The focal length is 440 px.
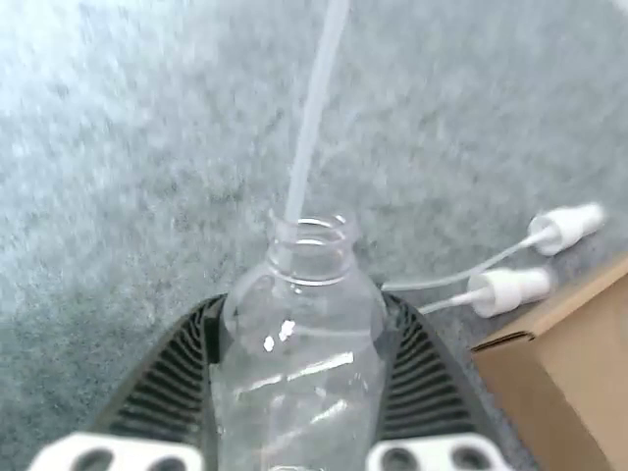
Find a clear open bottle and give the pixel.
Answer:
[299,334]

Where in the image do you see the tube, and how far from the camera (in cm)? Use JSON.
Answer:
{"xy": [314, 118], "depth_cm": 26.2}

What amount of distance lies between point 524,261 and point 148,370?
0.22 meters

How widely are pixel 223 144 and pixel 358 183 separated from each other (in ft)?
0.26

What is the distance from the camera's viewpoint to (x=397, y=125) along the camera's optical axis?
27.1cm

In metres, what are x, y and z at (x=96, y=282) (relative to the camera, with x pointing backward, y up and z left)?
(-0.208, -0.021, 0.106)

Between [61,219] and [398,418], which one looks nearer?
[398,418]

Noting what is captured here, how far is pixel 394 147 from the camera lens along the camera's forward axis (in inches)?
10.43

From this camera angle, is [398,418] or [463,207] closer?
[398,418]

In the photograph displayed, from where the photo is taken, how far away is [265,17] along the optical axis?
0.28 m

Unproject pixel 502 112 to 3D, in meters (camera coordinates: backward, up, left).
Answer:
(-0.290, 0.081, -0.117)

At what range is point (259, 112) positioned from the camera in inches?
10.07

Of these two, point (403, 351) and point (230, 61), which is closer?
point (403, 351)

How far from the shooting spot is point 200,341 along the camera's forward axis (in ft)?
0.36

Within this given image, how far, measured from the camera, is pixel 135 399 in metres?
0.09

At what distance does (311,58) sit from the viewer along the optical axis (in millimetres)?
277

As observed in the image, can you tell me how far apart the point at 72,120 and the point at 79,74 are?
1.20 inches

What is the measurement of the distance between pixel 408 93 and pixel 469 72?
0.05 m

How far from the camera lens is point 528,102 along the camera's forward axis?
0.30 m
